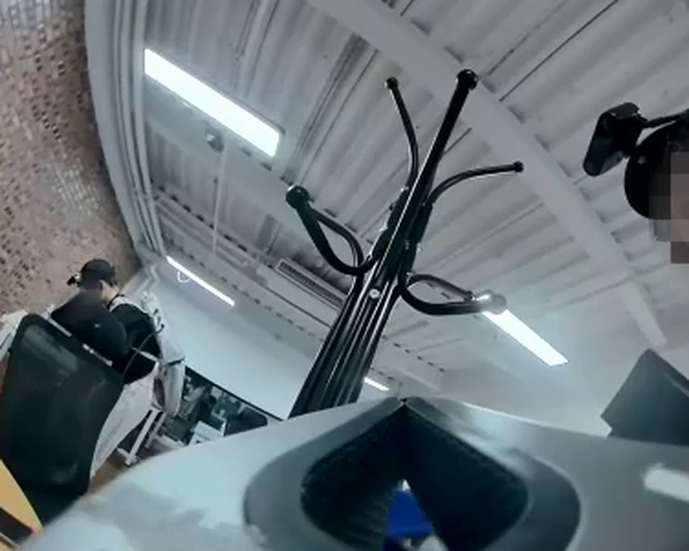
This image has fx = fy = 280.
Between the surface at (184, 90) and the rack seen at (372, 313), what's the distance, in m?

About 1.98 meters.

Between the surface at (497, 127) and the surface at (400, 77), what's the distance, in m?

About 0.70 meters.

Between the surface at (253, 105) and the surface at (261, 264), what's the distance, in m?

About 1.81 meters.

Between the surface at (380, 90) and the surface at (240, 275), what's the distance, in m?

About 3.11 meters.

Estimate the distance from the camera to the surface at (380, 90). In m, please.

The depth is 1.57 meters.

Please compare the surface at (400, 77) and the rack seen at (372, 313) and say which is nearer to the camera.

The rack seen at (372, 313) sits closer.

